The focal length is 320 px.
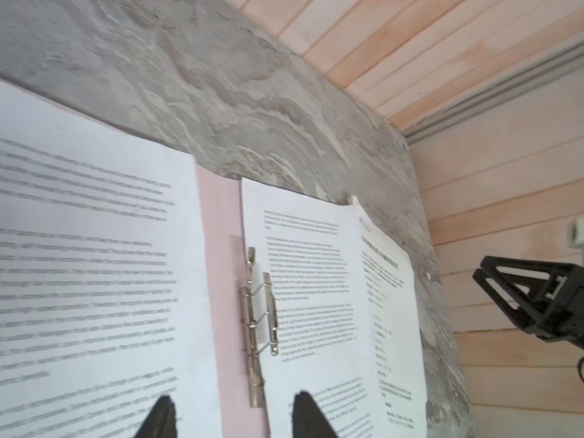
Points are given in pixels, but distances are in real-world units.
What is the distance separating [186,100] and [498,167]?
716mm

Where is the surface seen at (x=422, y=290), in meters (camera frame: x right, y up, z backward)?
(0.237, -0.128, -0.647)

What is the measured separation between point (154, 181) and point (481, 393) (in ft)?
2.60

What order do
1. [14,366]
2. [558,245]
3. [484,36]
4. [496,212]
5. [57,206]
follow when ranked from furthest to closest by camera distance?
1. [496,212]
2. [558,245]
3. [484,36]
4. [57,206]
5. [14,366]

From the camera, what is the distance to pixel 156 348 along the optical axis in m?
0.21

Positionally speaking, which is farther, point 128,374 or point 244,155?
point 244,155

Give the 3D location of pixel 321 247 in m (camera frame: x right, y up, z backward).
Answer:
(0.033, -0.034, -0.410)

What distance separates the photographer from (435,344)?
622 mm

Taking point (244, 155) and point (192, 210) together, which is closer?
point (192, 210)

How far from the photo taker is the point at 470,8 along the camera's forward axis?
0.57 meters

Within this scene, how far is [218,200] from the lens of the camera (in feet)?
0.97

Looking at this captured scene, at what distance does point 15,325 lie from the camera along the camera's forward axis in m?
0.15

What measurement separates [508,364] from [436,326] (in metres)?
0.19

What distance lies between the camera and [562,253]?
2.298 feet

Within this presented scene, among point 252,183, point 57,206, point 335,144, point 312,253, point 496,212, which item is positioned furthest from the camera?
point 496,212

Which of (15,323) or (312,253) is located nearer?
(15,323)

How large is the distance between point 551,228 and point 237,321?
0.70 metres

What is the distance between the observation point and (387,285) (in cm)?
53.3

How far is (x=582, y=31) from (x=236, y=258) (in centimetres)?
76.0

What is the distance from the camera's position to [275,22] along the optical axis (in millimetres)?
491

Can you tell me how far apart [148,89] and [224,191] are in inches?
4.35

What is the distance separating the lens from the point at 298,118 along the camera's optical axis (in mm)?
461

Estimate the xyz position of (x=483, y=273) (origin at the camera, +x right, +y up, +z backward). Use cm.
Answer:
(24.9, -6.9, -48.0)
